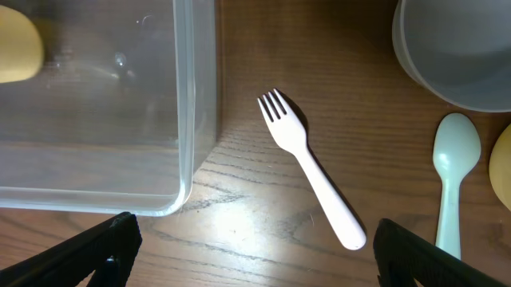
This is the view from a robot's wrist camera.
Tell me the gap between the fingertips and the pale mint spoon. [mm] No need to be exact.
The fingertips are 192 mm from the pale mint spoon.

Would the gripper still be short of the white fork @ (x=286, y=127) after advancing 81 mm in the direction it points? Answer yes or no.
Yes

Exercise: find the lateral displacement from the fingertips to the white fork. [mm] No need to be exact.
26 mm right, approximately.

